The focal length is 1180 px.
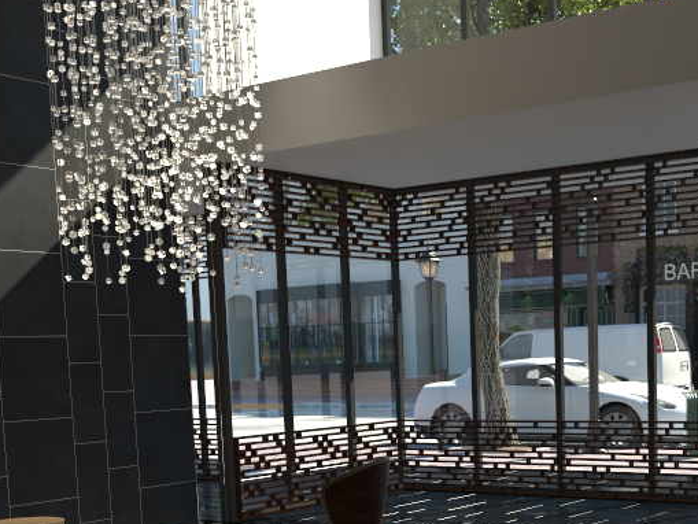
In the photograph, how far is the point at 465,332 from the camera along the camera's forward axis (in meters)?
10.8

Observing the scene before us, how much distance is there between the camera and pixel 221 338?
944cm

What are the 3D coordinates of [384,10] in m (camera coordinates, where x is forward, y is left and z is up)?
(11.46, -0.35, 2.24)

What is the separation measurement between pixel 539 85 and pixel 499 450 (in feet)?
12.5

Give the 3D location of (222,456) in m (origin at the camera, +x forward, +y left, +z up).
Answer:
(9.39, 1.01, -1.53)

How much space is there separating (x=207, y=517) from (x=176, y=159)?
3219mm

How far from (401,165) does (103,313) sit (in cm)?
276

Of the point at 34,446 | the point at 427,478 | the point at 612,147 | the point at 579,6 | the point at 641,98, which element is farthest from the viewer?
the point at 427,478

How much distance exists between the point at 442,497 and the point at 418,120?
12.0 feet

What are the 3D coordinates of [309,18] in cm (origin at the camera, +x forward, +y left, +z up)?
(1068, 31, 200)

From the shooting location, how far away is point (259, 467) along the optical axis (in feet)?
31.3

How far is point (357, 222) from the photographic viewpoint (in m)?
11.0

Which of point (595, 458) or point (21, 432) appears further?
point (595, 458)

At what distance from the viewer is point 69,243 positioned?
7.70m

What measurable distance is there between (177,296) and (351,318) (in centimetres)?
208

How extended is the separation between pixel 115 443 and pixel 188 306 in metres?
1.26

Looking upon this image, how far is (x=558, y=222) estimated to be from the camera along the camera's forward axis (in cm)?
1021

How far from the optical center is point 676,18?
23.5 ft

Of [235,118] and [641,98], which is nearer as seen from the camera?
[641,98]

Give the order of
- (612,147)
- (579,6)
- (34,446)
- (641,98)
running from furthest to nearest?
1. (579,6)
2. (612,147)
3. (34,446)
4. (641,98)

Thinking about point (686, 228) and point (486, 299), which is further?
point (486, 299)

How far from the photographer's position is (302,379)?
10201mm

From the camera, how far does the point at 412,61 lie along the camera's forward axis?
8370mm
